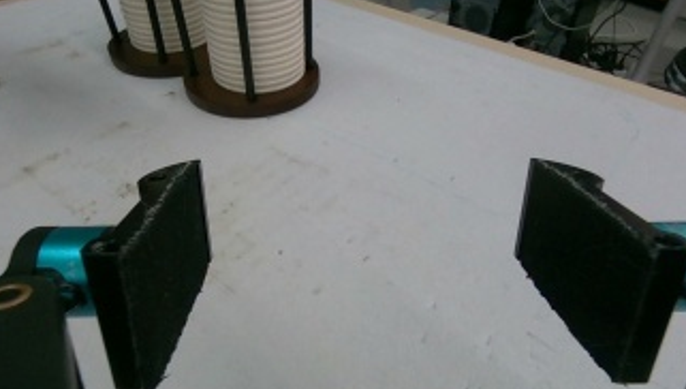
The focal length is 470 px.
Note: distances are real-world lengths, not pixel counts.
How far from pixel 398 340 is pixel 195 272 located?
0.125 meters

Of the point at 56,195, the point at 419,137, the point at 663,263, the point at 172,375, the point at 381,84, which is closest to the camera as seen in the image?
the point at 663,263

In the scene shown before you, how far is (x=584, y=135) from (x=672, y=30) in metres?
1.720

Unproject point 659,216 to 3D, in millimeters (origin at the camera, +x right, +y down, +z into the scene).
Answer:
(180, 13, 269)

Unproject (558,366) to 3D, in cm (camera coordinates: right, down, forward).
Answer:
(9.1, 7.3, 19.5)

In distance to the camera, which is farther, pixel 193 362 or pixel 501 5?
pixel 501 5

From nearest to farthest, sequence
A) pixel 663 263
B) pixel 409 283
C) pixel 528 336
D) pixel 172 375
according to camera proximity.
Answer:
pixel 663 263 < pixel 172 375 < pixel 528 336 < pixel 409 283

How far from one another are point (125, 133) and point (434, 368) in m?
0.256

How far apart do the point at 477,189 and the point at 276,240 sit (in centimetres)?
12.5

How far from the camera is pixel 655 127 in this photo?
34.1cm

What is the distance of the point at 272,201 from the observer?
269 millimetres

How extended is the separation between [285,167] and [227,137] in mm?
53

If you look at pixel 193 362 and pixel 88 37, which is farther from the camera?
pixel 88 37

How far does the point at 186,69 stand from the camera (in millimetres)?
359

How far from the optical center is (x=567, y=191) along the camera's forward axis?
96 mm

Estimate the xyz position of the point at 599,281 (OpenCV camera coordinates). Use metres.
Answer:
(0.047, 0.016, 0.085)

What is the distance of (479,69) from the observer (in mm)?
404

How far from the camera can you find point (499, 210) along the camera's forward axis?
0.881 ft

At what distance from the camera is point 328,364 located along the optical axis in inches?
7.57

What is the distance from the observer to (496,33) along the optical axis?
1.531 meters

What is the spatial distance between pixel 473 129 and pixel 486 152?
0.091 feet

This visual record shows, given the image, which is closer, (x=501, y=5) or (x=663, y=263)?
(x=663, y=263)

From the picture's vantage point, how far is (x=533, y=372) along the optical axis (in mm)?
192
